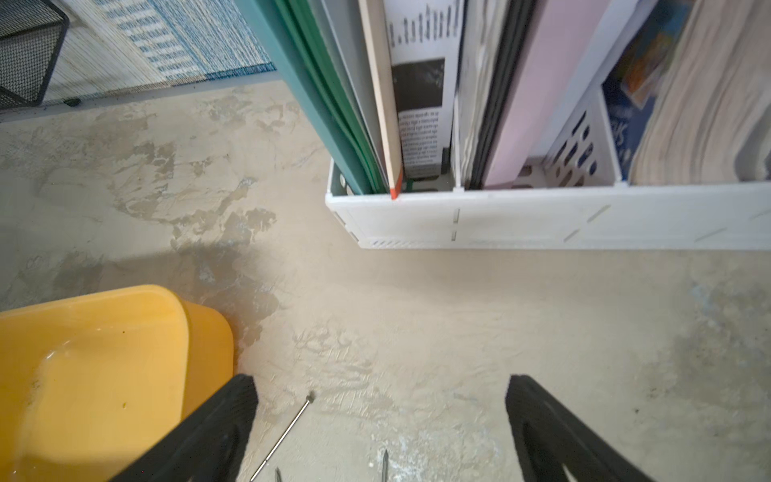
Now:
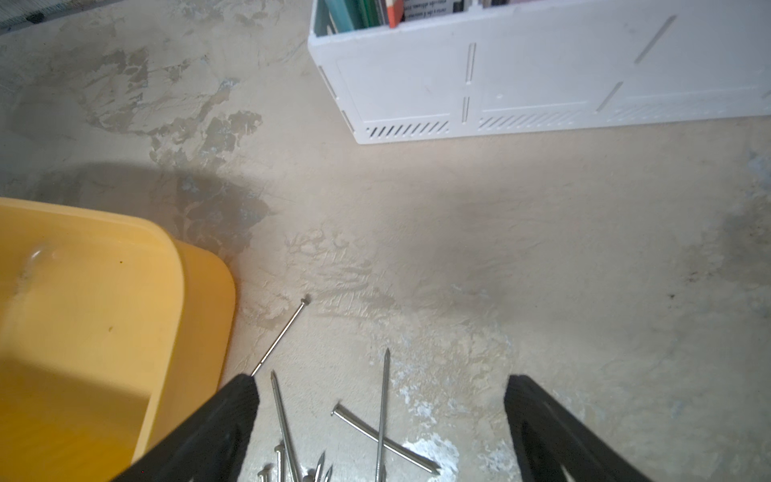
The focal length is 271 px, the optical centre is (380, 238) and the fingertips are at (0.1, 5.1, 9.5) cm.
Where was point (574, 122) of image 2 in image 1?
[545, 246]
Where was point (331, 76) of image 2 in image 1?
[342, 215]
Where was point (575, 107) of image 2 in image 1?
[544, 239]
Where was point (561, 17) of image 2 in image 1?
[524, 201]
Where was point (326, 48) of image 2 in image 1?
[340, 204]
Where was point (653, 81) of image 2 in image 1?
[604, 230]
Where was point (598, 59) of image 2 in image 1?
[557, 219]
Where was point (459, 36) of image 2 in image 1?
[447, 205]
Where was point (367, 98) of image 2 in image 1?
[371, 226]
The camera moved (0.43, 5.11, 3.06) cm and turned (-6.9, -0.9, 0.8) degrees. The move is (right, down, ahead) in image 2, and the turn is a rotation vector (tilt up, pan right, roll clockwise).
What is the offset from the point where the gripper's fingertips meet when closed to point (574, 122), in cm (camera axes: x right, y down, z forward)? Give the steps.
Match in image 1: (545, 246)
Lens distortion: small, but non-square pixels can throw off triangulation
Depth by eye ≈ 18.3 cm
Right of the camera ≈ 13.1 cm
Down from the camera ≈ -7.3 cm
From the fingertips = (right, down, depth) - fingertips = (13.1, -7.3, 18.3) - (0.1, 5.1, 9.5) = (13.0, -12.4, 8.8) cm
Between the fingers? no
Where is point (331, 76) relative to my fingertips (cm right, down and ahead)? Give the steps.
Match in image 1: (342, 215)
Lens distortion: small, but non-square pixels can throw off triangulation
Depth by eye ≈ 15.8 cm
Right of the camera ≈ -2.9 cm
Down from the camera ≈ -8.8 cm
From the fingertips = (right, down, depth) - fingertips = (-2.9, -8.8, 15.8) - (0.1, 5.1, 9.5) = (-3.0, -13.9, 6.3) cm
Between the fingers? no
